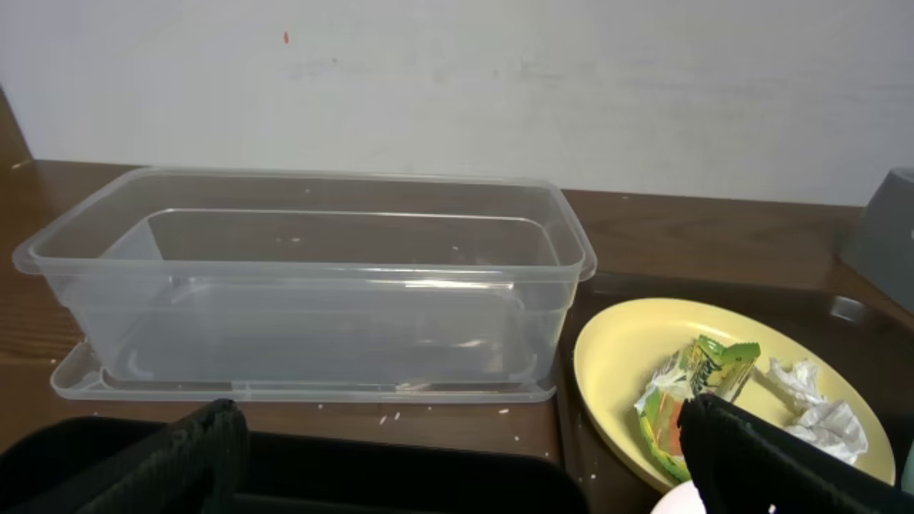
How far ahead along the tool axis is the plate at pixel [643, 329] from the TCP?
23.1 cm.

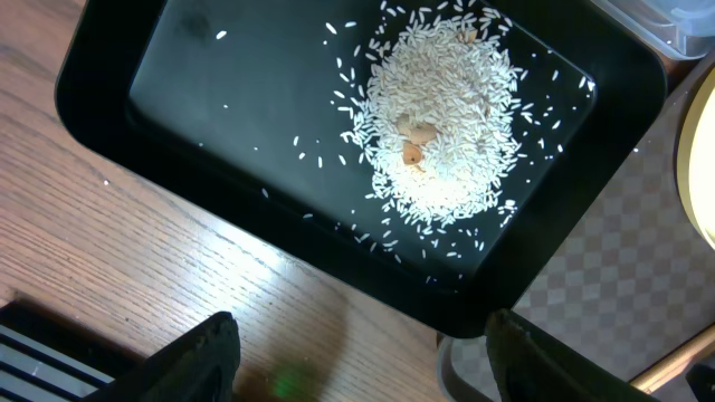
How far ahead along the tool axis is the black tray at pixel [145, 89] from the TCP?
14.9 cm.

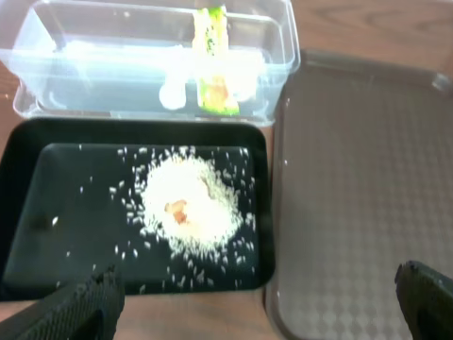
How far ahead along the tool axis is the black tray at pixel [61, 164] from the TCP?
24.3 cm.

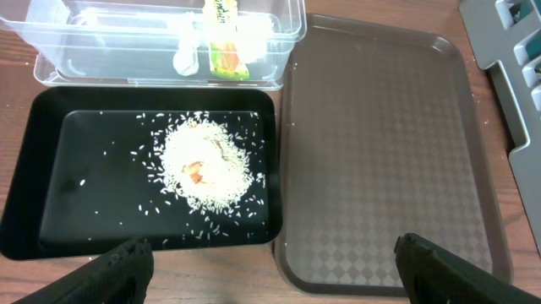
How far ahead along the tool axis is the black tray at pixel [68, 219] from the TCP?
16.3 cm.

